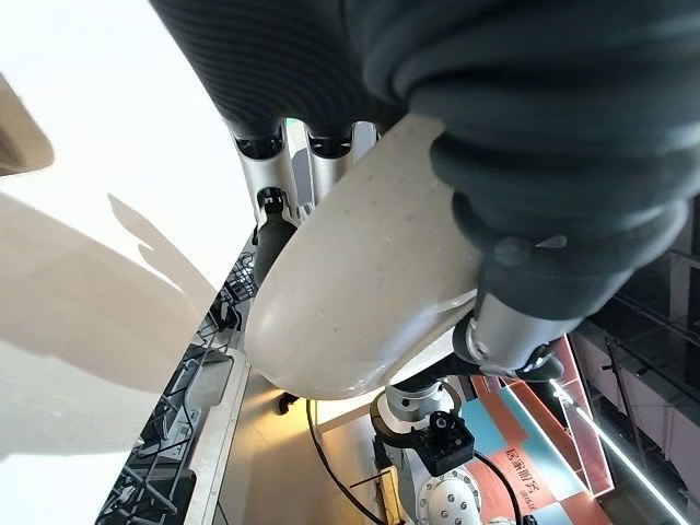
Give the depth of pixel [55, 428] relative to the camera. About 15.4 cm
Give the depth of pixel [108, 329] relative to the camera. About 19.5 cm
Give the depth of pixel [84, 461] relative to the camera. About 16.6 cm
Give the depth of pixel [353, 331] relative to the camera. About 9.3 cm
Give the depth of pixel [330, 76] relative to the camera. About 7.6 cm
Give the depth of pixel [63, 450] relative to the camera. About 15.6 cm
